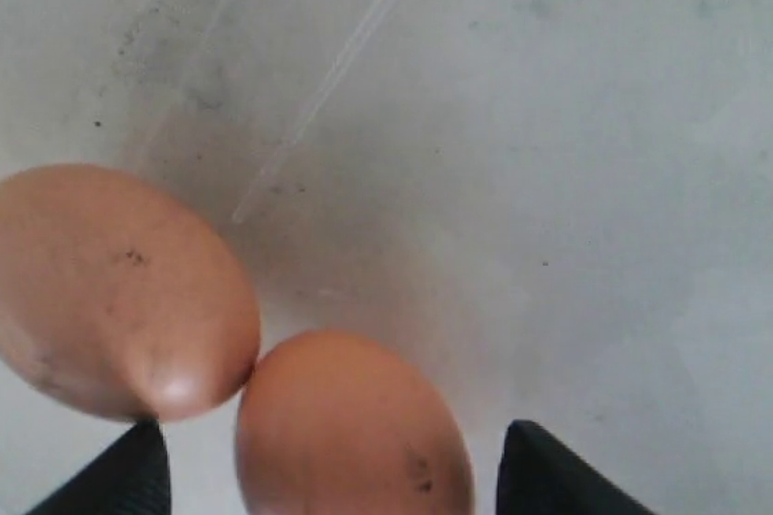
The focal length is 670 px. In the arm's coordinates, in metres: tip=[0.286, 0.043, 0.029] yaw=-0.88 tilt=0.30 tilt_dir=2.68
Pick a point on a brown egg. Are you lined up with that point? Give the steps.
Brown egg: pixel (104, 292)
Spot straight below the gripper: (329, 471)
Gap right in the picture ≈ -0.038 m
Gap up in the picture ≈ 0.031 m
Picture right, in the arm's axes = (cos(yaw), sin(yaw)) = (cos(-0.88), sin(-0.88)) = (0.637, -0.771)
Picture up, in the arm's axes = (-sin(yaw), cos(yaw)) = (0.771, 0.637)
Move = gap right · picture right + gap up · picture up = -0.038 · (0.637, -0.771) + 0.031 · (0.771, 0.637) = (0.000, 0.049) m
Goal = tip + move = (0.286, 0.043) + (0.000, 0.049) = (0.286, 0.092) m
Length of the move = √(0.000² + 0.049²) = 0.049 m
Lined up (within 0.02 m)? 0.049 ≥ 0.02, so no
